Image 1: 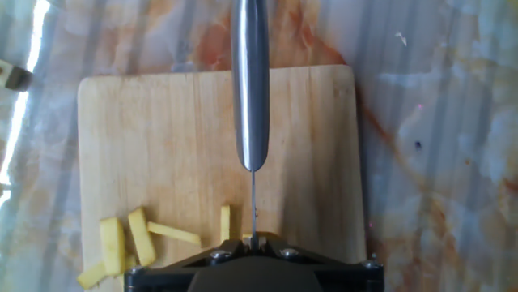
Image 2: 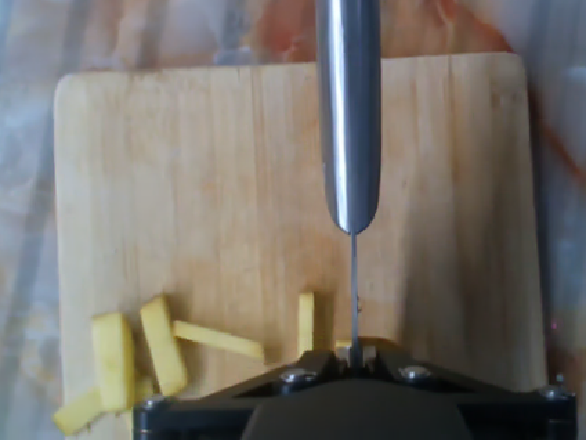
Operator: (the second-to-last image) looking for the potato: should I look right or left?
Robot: left
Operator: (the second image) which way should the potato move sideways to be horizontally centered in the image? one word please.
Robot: right
